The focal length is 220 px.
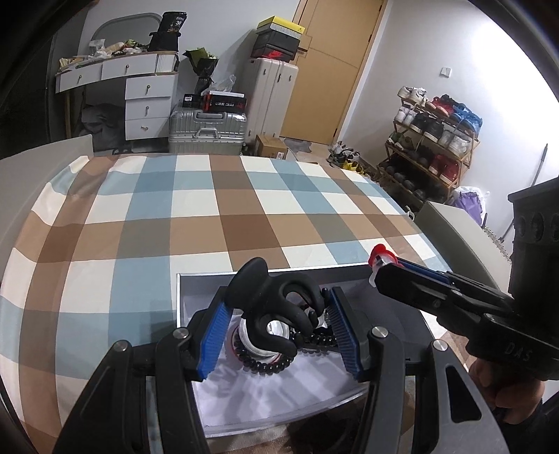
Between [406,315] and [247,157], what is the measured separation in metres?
0.40

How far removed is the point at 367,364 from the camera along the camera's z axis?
0.206ft

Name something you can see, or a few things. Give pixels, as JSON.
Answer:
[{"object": "grey jewelry box", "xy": [384, 300]}]

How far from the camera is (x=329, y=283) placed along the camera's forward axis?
181 millimetres

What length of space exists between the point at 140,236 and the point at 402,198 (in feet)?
5.47

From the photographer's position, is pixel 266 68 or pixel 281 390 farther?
pixel 266 68

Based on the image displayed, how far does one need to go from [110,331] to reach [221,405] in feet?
0.36

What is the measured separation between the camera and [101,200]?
0.23 metres

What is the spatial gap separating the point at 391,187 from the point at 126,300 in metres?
1.77

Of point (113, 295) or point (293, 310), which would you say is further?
point (113, 295)

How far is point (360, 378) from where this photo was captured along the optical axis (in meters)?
0.06

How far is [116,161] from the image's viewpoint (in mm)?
295

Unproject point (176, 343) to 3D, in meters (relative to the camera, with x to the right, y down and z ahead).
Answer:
(-0.038, 0.039, 0.066)

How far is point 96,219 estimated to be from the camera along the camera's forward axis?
0.20 m

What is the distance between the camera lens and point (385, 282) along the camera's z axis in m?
0.11

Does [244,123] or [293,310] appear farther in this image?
[244,123]

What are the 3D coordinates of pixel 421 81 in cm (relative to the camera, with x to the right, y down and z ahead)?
(123.3, -136.8, 118.5)

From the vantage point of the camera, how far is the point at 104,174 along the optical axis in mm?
260
